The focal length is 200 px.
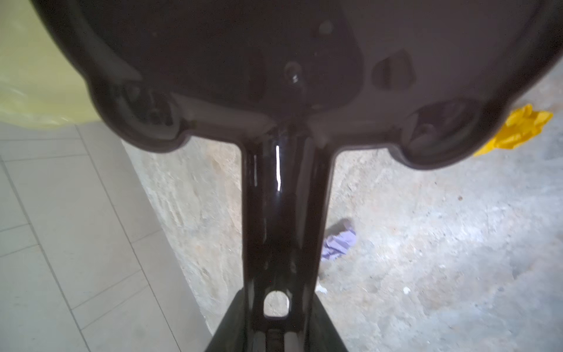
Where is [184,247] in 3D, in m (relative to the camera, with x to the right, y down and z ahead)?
(-0.190, 0.120, 0.425)

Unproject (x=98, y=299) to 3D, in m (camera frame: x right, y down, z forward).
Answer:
(-0.332, 0.198, 0.375)

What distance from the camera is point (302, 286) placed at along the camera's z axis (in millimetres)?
76

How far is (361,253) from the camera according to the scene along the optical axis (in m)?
0.255

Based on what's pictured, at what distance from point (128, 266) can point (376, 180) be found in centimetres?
50.6

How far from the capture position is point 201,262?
0.410m

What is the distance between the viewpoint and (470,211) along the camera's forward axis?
0.645 feet

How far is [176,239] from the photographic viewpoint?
1.418 ft

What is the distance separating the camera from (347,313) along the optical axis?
283mm

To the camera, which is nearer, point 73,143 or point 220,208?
point 220,208

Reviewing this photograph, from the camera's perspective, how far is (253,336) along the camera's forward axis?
8.0 cm

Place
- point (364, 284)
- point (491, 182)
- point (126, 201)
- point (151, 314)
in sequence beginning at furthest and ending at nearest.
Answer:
1. point (126, 201)
2. point (151, 314)
3. point (364, 284)
4. point (491, 182)

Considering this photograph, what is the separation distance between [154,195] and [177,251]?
0.416ft

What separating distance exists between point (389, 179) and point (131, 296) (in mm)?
519

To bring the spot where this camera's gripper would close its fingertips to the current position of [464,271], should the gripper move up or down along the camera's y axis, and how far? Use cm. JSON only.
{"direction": "down", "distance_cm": 3.2}

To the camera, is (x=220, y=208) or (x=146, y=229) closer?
(x=220, y=208)

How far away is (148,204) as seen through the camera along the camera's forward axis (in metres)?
0.503

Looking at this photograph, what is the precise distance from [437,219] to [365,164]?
9.1 cm

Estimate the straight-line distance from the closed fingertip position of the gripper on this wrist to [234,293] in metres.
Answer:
0.328

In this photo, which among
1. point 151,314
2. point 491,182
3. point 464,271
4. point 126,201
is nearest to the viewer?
point 491,182

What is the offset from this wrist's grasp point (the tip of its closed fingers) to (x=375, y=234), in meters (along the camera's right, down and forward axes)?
(0.129, 0.003, 0.149)

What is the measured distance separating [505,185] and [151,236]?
605 millimetres

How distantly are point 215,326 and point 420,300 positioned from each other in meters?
0.397

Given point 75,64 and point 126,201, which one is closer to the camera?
point 75,64

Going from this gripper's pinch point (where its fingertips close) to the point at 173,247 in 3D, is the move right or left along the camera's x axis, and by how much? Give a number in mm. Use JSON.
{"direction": "left", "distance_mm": 221}

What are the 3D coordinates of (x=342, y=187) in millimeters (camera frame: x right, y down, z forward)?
(89, -1, 248)

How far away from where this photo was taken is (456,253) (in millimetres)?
209
